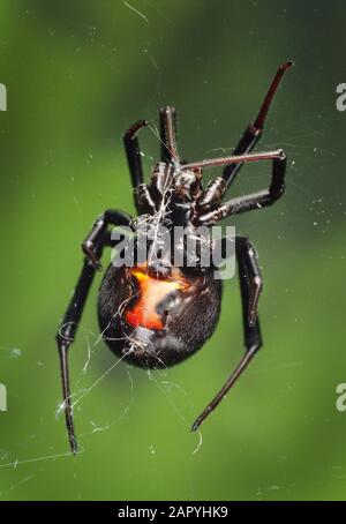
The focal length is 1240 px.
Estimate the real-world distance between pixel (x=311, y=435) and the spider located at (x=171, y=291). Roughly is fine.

34 mm

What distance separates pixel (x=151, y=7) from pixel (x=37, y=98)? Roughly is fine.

15 mm

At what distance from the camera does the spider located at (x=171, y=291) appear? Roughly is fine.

91 mm

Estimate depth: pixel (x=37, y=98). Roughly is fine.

124 mm

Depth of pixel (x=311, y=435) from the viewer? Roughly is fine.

119 mm

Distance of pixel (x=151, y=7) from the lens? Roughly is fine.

119 mm

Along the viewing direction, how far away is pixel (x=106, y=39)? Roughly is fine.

123 mm

